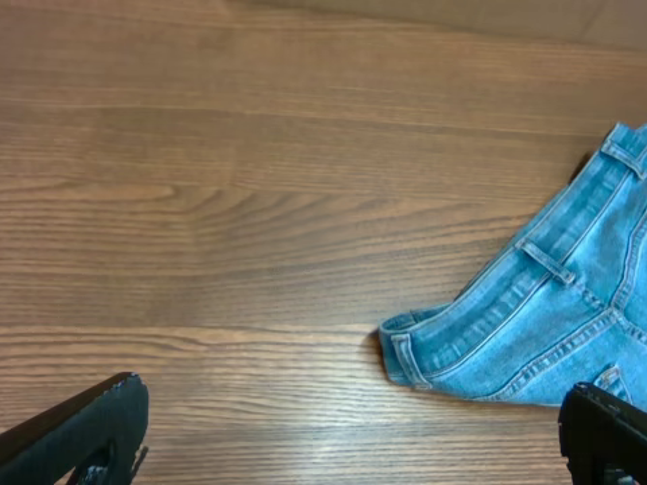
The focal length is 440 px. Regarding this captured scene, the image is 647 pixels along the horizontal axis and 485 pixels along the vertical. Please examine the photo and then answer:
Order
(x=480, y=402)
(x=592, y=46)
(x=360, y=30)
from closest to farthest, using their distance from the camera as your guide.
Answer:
(x=480, y=402)
(x=360, y=30)
(x=592, y=46)

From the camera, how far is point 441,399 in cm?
32.1

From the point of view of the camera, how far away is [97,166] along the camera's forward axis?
38.4cm

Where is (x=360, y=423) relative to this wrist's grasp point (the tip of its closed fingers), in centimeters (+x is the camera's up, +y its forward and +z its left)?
(-9.4, 21.3, -2.0)

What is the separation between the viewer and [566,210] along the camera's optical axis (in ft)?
1.262

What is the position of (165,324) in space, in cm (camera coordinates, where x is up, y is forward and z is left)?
(-5.9, 32.8, 11.5)

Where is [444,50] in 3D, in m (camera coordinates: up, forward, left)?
(0.225, 0.501, -0.141)

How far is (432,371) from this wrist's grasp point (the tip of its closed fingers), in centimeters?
22.5

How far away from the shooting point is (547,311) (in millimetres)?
332

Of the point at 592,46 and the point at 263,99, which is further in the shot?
the point at 592,46

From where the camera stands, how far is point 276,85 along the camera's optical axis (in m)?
0.448

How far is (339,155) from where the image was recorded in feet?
1.362

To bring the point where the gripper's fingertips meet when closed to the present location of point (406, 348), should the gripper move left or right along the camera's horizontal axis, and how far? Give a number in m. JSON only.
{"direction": "right", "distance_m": 0.052}

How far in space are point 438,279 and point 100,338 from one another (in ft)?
0.857

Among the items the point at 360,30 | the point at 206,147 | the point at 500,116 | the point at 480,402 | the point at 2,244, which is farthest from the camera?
the point at 360,30

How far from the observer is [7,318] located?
32.0cm

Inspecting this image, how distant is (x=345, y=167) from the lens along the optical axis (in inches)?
16.10

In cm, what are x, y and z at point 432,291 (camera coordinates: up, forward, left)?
(-4.1, 36.0, -9.1)

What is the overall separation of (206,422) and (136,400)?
22.7cm

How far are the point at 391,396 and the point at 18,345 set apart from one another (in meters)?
0.262

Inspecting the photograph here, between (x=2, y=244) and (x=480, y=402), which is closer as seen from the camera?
(x=480, y=402)

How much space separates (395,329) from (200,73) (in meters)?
0.316

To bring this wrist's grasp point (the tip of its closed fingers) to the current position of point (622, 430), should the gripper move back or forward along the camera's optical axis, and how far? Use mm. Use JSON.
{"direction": "back", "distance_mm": 24}

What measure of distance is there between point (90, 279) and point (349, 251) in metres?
0.199

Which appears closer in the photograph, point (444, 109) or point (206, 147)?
point (206, 147)

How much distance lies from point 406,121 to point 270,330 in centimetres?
25.3

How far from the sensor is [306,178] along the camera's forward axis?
1.309 feet
